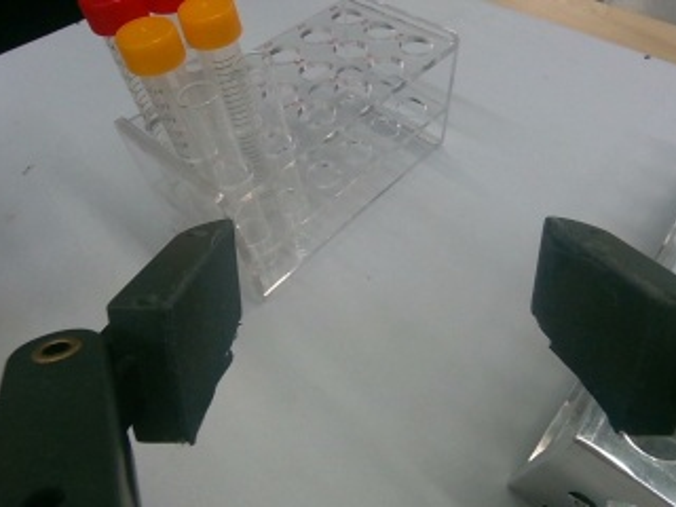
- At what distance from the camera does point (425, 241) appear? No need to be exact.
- 247 mm
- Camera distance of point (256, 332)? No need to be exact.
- 222 mm
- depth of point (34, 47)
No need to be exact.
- 389 mm
